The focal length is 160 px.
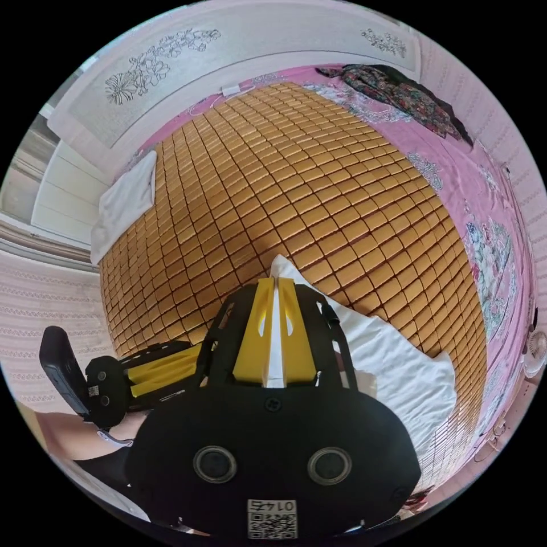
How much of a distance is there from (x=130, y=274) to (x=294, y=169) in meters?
0.45

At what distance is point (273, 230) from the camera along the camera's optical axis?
10.06 inches

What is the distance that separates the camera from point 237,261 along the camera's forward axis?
26.0 cm

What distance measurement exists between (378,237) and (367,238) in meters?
0.02

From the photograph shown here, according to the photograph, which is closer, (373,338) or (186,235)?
(373,338)

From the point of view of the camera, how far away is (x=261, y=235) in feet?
0.85

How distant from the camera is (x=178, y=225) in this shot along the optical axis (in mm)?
294

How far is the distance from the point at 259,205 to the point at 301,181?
9.0cm

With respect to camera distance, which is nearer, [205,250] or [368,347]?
[368,347]

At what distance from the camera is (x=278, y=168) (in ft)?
0.89

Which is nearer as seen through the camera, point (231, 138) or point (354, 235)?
point (354, 235)

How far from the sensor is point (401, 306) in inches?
8.17

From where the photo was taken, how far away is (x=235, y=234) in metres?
0.27

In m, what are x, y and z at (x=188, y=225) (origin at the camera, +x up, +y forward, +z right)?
(0.109, 0.289, -0.175)

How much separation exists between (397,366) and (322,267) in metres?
0.21

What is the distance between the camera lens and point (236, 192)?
0.914ft

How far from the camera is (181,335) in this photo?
10.30 inches

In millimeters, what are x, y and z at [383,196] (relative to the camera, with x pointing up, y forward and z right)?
(153, 231, 203)

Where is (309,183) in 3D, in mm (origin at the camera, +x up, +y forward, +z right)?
(174, 256, 64)

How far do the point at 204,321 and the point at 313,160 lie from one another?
36.6cm

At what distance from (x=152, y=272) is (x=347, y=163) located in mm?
469
